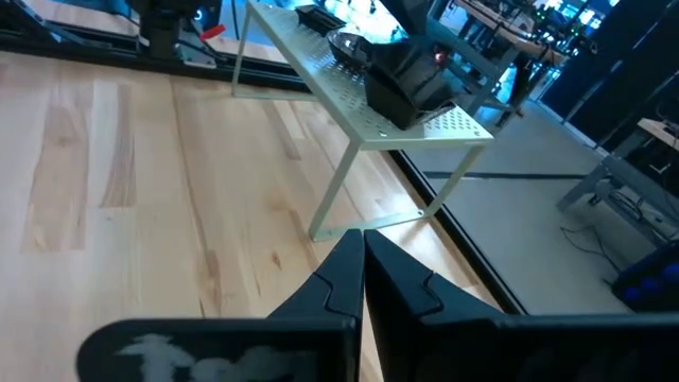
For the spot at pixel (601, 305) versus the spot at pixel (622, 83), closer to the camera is the spot at pixel (601, 305).
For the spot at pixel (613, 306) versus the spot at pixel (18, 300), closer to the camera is the spot at pixel (18, 300).
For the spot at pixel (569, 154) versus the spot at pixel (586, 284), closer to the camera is the spot at pixel (586, 284).
